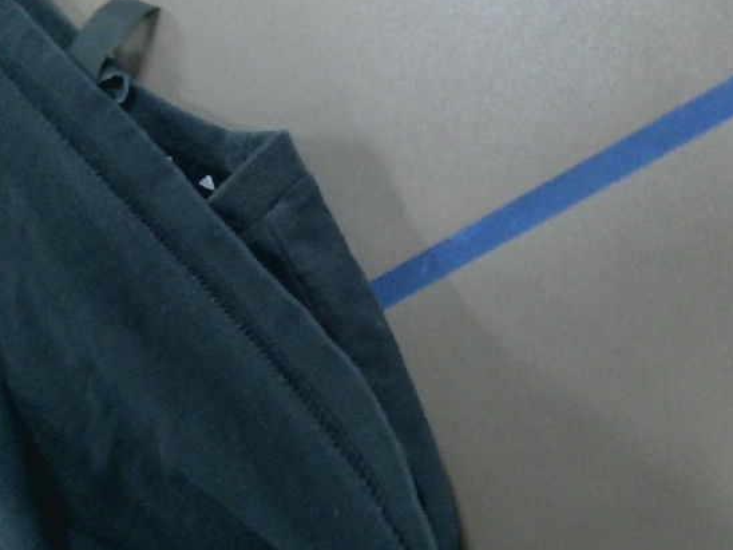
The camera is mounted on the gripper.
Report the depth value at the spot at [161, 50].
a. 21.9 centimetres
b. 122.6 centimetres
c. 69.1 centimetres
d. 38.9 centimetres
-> a
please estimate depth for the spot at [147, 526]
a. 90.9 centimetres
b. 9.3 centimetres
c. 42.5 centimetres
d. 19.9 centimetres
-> d
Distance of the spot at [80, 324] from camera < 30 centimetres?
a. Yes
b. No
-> a
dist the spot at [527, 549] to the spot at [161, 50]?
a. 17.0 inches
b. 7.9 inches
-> b
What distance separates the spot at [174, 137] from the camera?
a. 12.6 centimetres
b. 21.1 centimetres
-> b
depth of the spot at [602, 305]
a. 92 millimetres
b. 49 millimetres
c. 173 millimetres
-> c
